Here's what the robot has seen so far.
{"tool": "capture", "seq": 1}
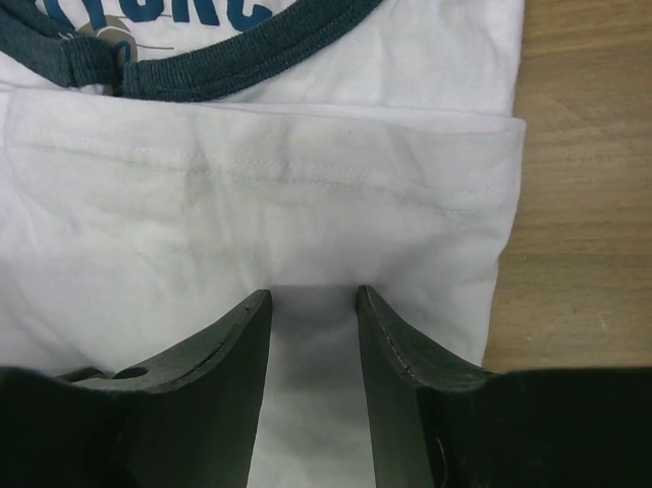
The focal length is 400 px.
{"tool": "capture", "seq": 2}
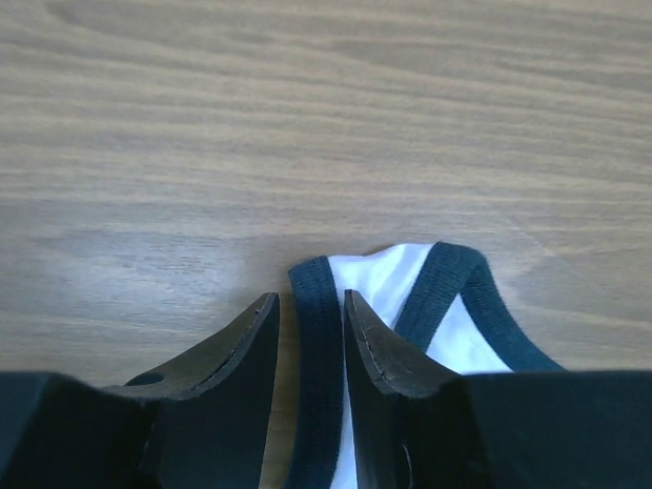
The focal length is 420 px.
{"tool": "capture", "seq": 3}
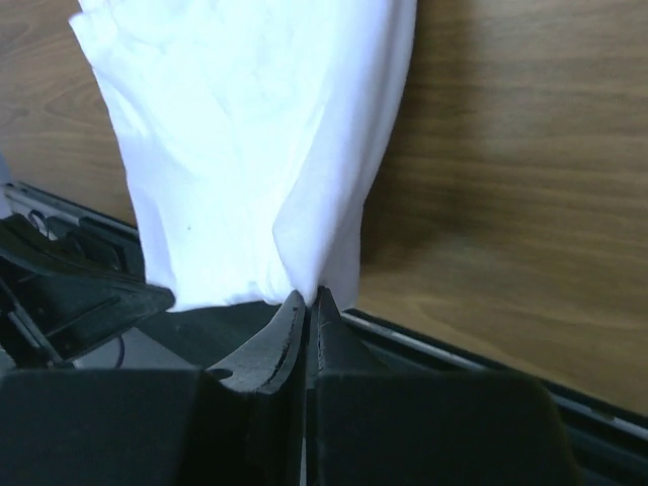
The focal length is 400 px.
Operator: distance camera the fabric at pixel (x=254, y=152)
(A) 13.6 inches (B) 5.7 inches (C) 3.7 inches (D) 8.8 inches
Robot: (D) 8.8 inches
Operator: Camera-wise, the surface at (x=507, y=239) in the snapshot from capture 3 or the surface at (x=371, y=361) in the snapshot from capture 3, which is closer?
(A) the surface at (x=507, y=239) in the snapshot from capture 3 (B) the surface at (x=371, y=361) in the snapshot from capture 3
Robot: (B) the surface at (x=371, y=361) in the snapshot from capture 3
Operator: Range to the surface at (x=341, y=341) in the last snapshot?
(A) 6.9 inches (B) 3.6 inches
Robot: (B) 3.6 inches
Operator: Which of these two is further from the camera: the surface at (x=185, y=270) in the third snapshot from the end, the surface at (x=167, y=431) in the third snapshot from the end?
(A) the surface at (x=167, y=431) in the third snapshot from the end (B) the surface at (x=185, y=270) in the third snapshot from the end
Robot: (B) the surface at (x=185, y=270) in the third snapshot from the end
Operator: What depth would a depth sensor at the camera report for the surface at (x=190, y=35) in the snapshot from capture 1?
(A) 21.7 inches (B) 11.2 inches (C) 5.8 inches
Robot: (C) 5.8 inches
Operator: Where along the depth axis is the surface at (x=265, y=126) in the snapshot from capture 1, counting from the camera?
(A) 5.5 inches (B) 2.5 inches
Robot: (A) 5.5 inches
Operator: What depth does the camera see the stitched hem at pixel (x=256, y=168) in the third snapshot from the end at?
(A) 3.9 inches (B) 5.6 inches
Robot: (B) 5.6 inches
